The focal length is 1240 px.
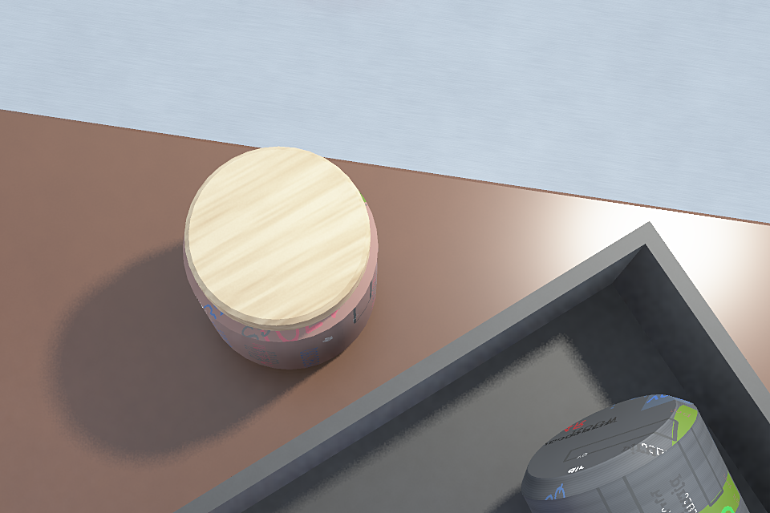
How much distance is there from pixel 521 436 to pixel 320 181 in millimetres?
157

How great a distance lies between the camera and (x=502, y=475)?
558mm

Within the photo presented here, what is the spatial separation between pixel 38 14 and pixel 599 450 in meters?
1.113

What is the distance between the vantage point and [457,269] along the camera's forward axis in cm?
58.5

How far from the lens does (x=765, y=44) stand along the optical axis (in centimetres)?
141.9

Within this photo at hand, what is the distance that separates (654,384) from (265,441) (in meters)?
0.180

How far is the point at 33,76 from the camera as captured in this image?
1396mm

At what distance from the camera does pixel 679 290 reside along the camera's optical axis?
1.663 feet

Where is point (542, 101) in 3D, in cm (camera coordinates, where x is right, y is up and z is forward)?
(17.8, 17.5, 139.8)

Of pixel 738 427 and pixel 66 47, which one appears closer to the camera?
pixel 738 427

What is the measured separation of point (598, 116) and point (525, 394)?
87.3 centimetres

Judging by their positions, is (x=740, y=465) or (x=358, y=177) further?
(x=358, y=177)

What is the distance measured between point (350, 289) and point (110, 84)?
977mm

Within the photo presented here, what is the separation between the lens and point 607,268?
516 mm

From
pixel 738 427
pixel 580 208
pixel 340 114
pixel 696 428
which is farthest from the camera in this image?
pixel 340 114

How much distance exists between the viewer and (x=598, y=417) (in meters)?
0.512

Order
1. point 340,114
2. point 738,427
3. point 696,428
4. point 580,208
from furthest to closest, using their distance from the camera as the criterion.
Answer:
point 340,114 → point 580,208 → point 738,427 → point 696,428

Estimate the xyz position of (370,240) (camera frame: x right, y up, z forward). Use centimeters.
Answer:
(-0.6, 0.6, 49.6)

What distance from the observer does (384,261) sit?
1.921 ft

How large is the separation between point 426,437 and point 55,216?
0.669 ft

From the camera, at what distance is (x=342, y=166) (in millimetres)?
597

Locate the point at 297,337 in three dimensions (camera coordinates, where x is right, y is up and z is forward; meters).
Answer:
(-0.035, -0.032, 0.499)
